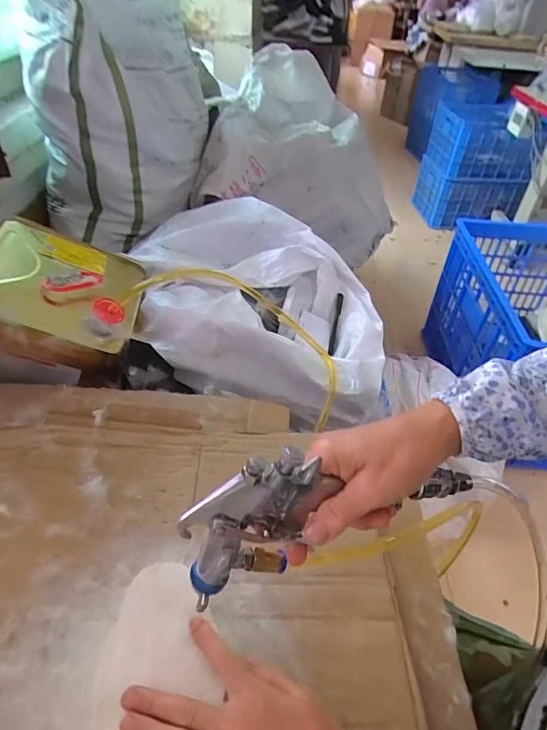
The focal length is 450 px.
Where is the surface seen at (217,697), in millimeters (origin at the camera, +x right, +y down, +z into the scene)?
(-42, 251, 340)

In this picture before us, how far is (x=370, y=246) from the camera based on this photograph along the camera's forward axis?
1.310 m

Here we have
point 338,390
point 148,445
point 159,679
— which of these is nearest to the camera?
point 159,679

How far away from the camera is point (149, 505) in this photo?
1.552 ft

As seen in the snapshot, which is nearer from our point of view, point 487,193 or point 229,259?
point 229,259

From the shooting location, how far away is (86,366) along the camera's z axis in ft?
2.137

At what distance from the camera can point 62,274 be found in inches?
27.00

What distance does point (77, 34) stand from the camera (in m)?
0.761

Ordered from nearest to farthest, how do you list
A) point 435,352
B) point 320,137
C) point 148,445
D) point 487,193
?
point 148,445, point 320,137, point 435,352, point 487,193

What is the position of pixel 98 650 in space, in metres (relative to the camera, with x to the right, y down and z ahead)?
(-0.146, 0.237, 0.374)

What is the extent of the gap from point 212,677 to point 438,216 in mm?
2599

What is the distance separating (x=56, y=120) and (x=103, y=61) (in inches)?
6.34

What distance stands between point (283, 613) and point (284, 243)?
0.633 meters

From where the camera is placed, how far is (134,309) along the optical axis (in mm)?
728

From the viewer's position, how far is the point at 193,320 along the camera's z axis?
67.9cm

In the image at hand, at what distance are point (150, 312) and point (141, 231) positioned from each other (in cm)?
40.4

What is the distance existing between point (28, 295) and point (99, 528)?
365mm

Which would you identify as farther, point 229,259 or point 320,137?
point 320,137

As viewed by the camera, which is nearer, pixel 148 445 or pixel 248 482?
pixel 248 482

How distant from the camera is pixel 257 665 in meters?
0.351

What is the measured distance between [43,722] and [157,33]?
3.469 feet

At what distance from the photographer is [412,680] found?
0.377 meters

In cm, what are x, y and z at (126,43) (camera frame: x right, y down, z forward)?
(-27.2, -59.3, 82.8)
